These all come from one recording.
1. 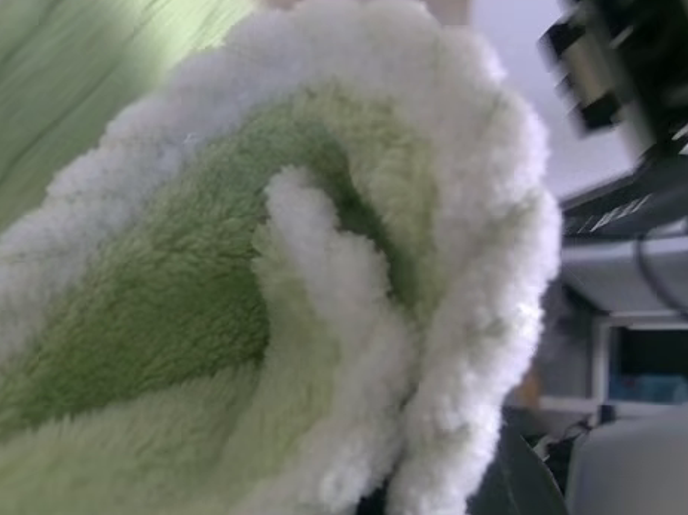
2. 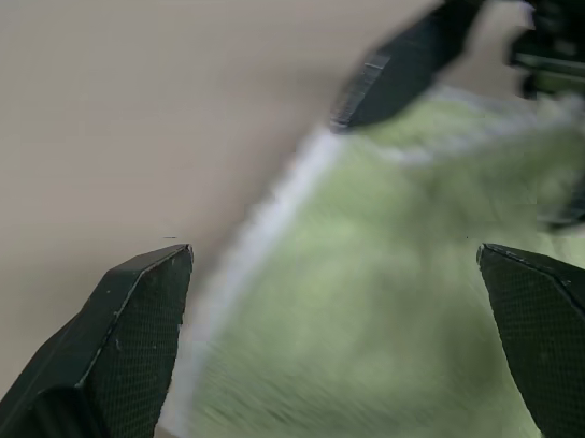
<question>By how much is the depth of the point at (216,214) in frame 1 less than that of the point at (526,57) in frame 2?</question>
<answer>0.072 metres</answer>
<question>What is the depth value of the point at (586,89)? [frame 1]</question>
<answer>0.172 metres</answer>
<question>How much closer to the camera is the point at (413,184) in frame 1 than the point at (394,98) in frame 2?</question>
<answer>0.089 metres</answer>
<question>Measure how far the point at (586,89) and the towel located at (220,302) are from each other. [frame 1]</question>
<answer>0.139 metres</answer>
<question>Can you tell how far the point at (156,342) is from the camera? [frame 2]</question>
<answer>0.079 metres</answer>
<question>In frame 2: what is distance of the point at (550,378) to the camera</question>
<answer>0.075 metres</answer>
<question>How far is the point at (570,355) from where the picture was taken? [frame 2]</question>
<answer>0.069 metres</answer>
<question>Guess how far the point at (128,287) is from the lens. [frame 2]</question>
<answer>0.071 metres</answer>
